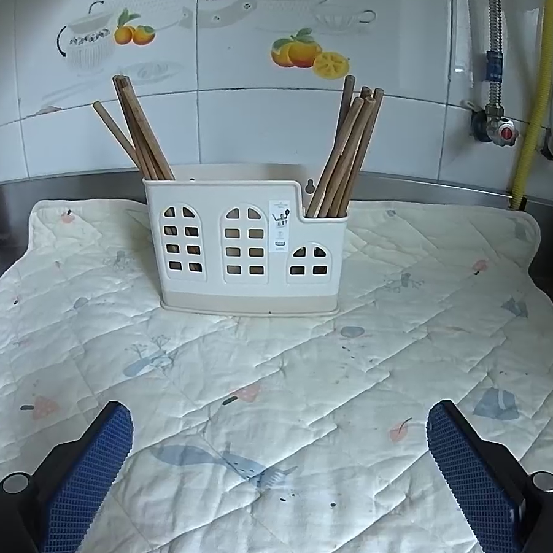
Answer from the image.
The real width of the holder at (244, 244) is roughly 18 centimeters.
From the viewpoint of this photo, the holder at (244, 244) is 35 centimeters away.
